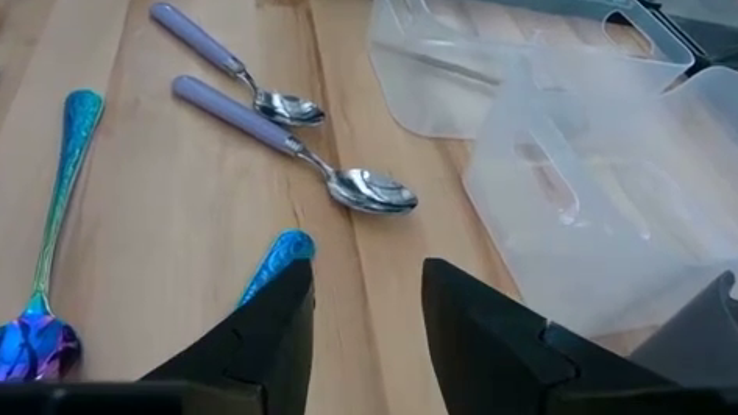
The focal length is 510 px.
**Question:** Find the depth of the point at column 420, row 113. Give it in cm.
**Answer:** About 35.3 cm from the camera.

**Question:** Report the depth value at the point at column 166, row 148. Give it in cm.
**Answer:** Close to 27.0 cm.

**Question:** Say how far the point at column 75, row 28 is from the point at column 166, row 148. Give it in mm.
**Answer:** That's roughly 122 mm.

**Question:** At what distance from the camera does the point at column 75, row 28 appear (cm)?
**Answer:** About 30.9 cm from the camera.

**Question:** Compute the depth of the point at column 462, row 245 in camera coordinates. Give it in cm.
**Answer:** 29.0 cm or so.

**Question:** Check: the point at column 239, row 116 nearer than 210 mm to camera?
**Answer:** No

